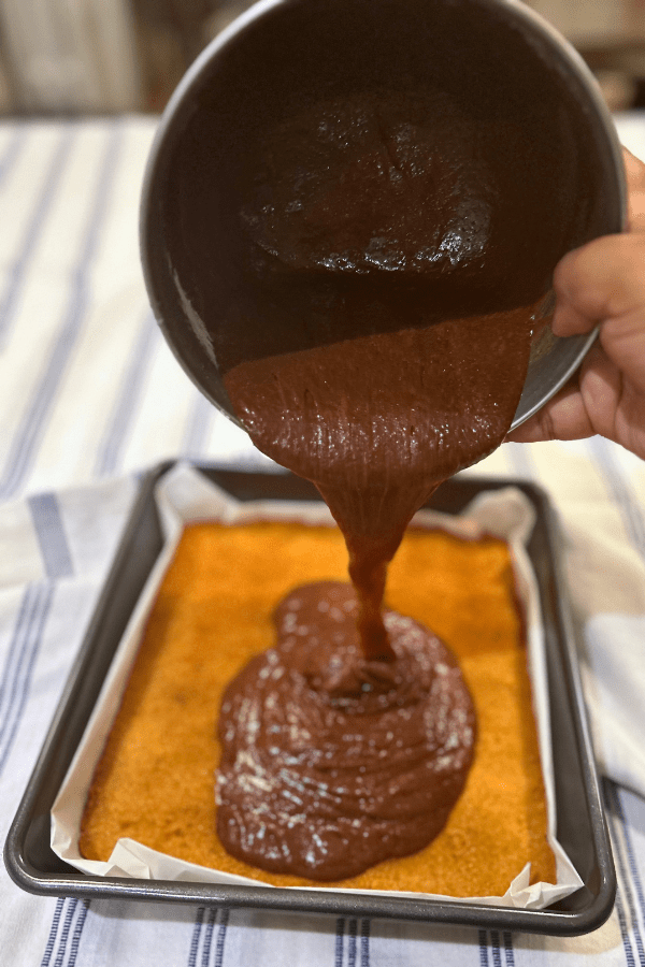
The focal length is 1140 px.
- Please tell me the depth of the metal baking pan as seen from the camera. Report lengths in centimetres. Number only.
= 47.3
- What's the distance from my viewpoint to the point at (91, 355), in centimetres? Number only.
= 69.2
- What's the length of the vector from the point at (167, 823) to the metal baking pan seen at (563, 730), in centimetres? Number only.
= 16.8
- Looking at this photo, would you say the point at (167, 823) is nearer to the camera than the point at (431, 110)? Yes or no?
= no
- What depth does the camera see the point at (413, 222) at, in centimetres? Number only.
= 40.3
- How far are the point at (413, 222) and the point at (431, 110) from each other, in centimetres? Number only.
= 3.9
